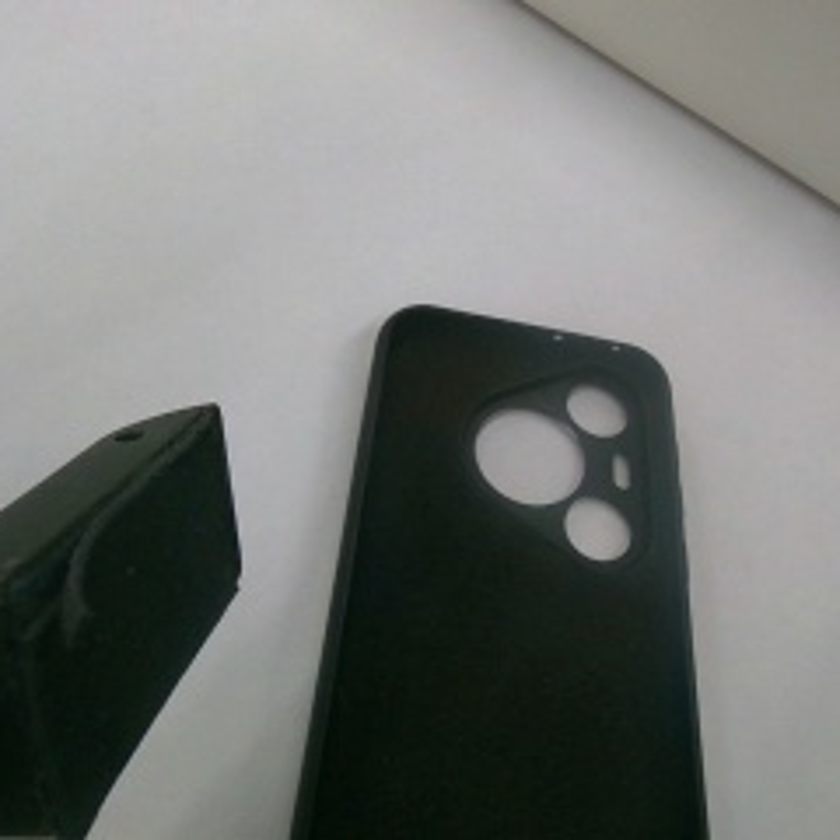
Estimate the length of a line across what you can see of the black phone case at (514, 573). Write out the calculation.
True size ~ 8.2 cm
Edge pixels: (337, 573), (684, 573)
Apparent size = 684 - 337 = 347 px
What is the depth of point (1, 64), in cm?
21.7
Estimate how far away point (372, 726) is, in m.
0.15
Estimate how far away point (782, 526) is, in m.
0.20
